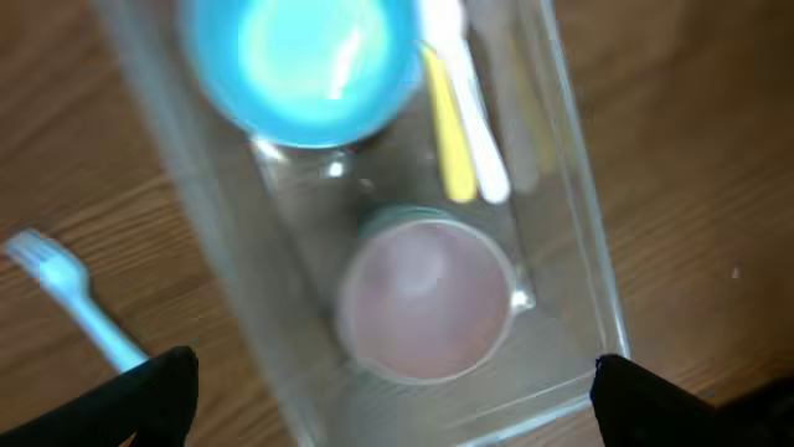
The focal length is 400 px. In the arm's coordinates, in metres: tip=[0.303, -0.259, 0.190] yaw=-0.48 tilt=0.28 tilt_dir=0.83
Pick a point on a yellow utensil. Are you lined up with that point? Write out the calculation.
Yellow utensil: pixel (449, 137)
Where the gripper would land: (382, 267)
Error right in the image ≈ 0.049 m
Error up in the image ≈ 0.059 m
Image right, in the arm's axes = (cos(yaw), sin(yaw)) = (cos(-0.48), sin(-0.48)) = (0.887, -0.462)
Image up, in the arm's axes = (-sin(yaw), cos(yaw)) = (0.462, 0.887)
Move = error right × image right + error up × image up = 0.049 × (0.887, -0.462) + 0.059 × (0.462, 0.887) = (0.071, 0.030) m
Target = tip + move = (0.303, -0.259) + (0.071, 0.030) = (0.374, -0.229) m
Distance to move = √(0.071² + 0.030²) = 0.077 m
Lined up (within 0.02 m)? 0.077 ≥ 0.02, so no
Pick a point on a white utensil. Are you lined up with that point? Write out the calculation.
White utensil: pixel (485, 137)
Where the gripper would land: (382, 267)
Error right in the image ≈ 0.075 m
Error up in the image ≈ 0.059 m
Image right, in the arm's axes = (cos(yaw), sin(yaw)) = (cos(-0.48), sin(-0.48)) = (0.887, -0.462)
Image up, in the arm's axes = (-sin(yaw), cos(yaw)) = (0.462, 0.887)
Move = error right × image right + error up × image up = 0.075 × (0.887, -0.462) + 0.059 × (0.462, 0.887) = (0.094, 0.018) m
Target = tip + move = (0.303, -0.259) + (0.094, 0.018) = (0.397, -0.241) m
Distance to move = √(0.094² + 0.018²) = 0.096 m
Lined up (within 0.02 m)? 0.096 ≥ 0.02, so no
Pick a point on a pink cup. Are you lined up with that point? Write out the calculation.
Pink cup: pixel (421, 298)
Where the gripper would land: (382, 267)
Error right in the image ≈ 0.017 m
Error up in the image ≈ -0.016 m
Image right, in the arm's axes = (cos(yaw), sin(yaw)) = (cos(-0.48), sin(-0.48)) = (0.887, -0.462)
Image up, in the arm's axes = (-sin(yaw), cos(yaw)) = (0.462, 0.887)
Move = error right × image right + error up × image up = 0.017 × (0.887, -0.462) + (-0.016) × (0.462, 0.887) = (0.008, -0.022) m
Target = tip + move = (0.303, -0.259) + (0.008, -0.022) = (0.311, -0.281) m
Distance to move = √(0.008² + (-0.022)²) = 0.023 m
Lined up (within 0.02 m)? 0.023 ≥ 0.02, so no
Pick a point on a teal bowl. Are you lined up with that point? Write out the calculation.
Teal bowl: pixel (303, 62)
Where the gripper would land: (382, 267)
Error right in the image ≈ -0.047 m
Error up in the image ≈ 0.104 m
Image right, in the arm's axes = (cos(yaw), sin(yaw)) = (cos(-0.48), sin(-0.48)) = (0.887, -0.462)
Image up, in the arm's axes = (-sin(yaw), cos(yaw)) = (0.462, 0.887)
Move = error right × image right + error up × image up = -0.047 × (0.887, -0.462) + 0.104 × (0.462, 0.887) = (0.006, 0.114) m
Target = tip + move = (0.303, -0.259) + (0.006, 0.114) = (0.309, -0.145) m
Distance to move = √(0.006² + 0.114²) = 0.114 m
Lined up (within 0.02 m)? 0.114 ≥ 0.02, so no
